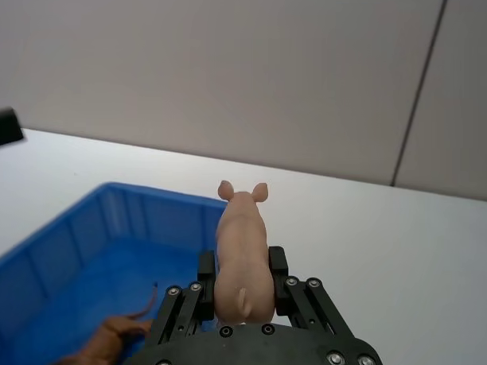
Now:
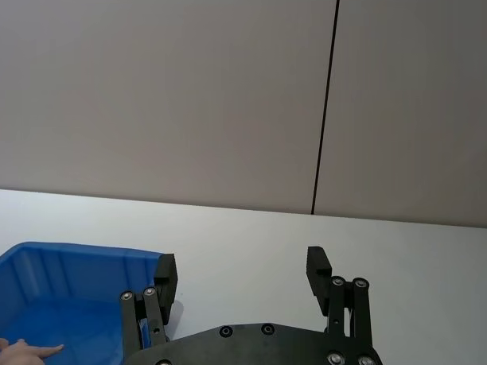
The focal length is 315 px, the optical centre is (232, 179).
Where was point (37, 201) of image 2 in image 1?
[114, 150]
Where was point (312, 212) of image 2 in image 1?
[392, 184]
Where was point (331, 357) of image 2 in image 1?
on the gripper
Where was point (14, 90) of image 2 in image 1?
[100, 39]
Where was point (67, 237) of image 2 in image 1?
[142, 184]
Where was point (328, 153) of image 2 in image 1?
[421, 120]
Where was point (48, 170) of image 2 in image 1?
[125, 121]
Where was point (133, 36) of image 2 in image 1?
out of view
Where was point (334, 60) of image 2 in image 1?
[449, 8]
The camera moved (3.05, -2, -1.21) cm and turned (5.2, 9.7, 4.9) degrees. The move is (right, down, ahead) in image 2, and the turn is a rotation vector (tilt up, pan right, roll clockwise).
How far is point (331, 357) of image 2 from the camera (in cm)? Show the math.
Match in image 1: it moves with the camera, so can't triangulate
Depth by eye: about 10.5 cm
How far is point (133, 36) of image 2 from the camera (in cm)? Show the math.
Match in image 1: out of view, so can't triangulate
Depth by eye: about 45.8 cm
